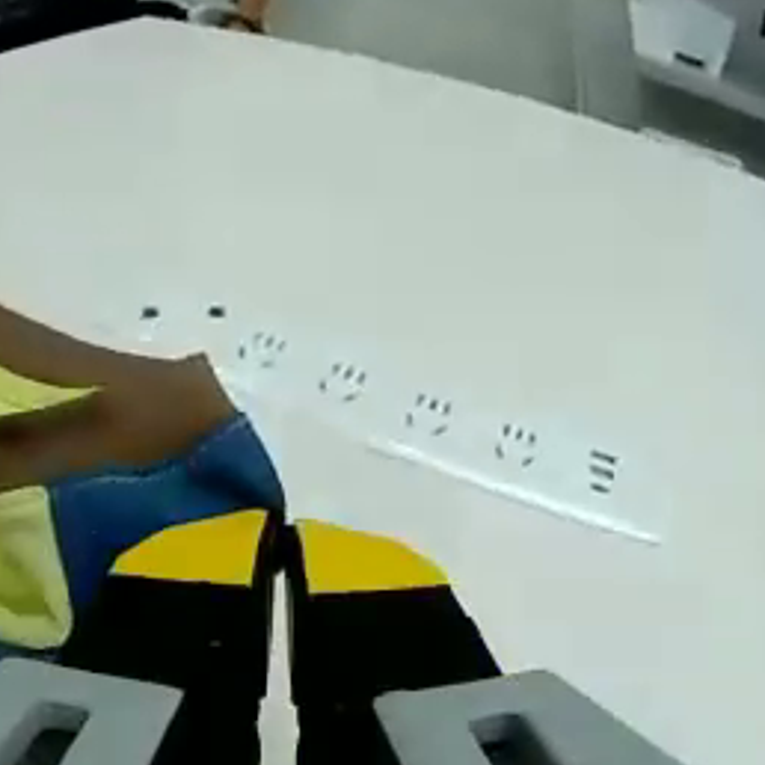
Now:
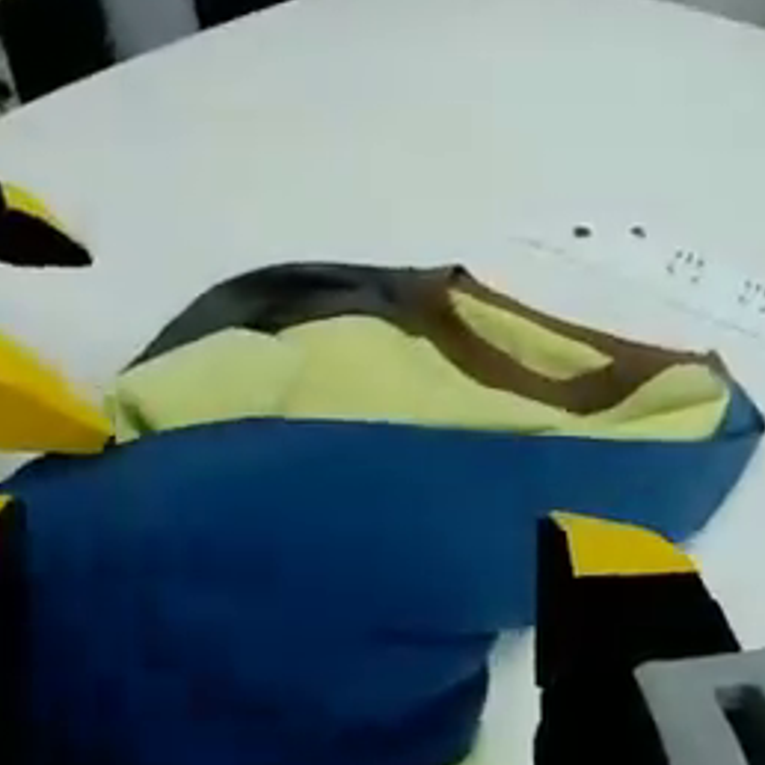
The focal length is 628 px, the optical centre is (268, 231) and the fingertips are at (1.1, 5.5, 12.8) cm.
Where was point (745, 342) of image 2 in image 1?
[318, 435]
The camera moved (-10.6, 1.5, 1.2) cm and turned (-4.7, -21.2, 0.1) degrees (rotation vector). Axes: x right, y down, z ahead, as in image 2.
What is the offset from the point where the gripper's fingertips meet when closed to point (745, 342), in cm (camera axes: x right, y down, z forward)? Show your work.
In image 1: (318, 435)
Lens distortion: too large to triangulate
Depth ≈ 22.1 cm
Right of the camera ≈ 21.6 cm
Down from the camera ≈ 5.0 cm
From the fingertips = (right, down, depth) - fingertips = (21.6, 5.0, 22.1) - (1.1, 5.5, 12.8) = (20.5, -0.5, 9.3) cm
If I closed now, would that point be between the fingertips? no
